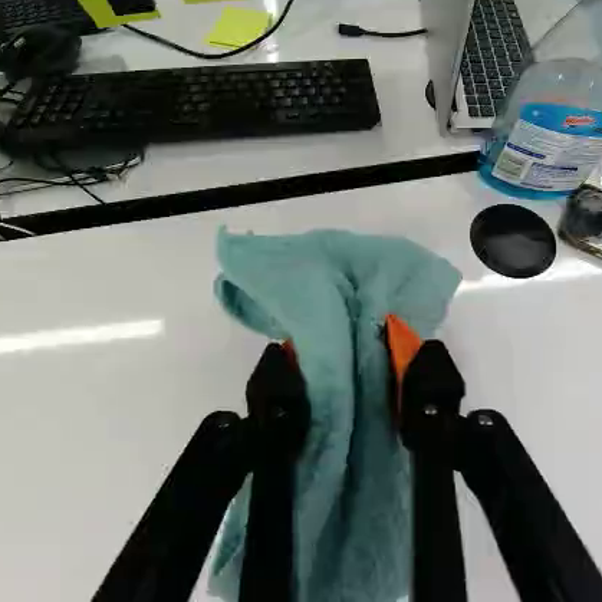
Taking its longest dimension, the keyboard at [207, 98] measures about seventeen inches.
A string stretched from the keyboard at [207, 98] to the spray bottle at [568, 98] would measure fifteen inches.
The distance of the black disc at [515, 239] from the laptop at [489, 42] is about twelve inches.
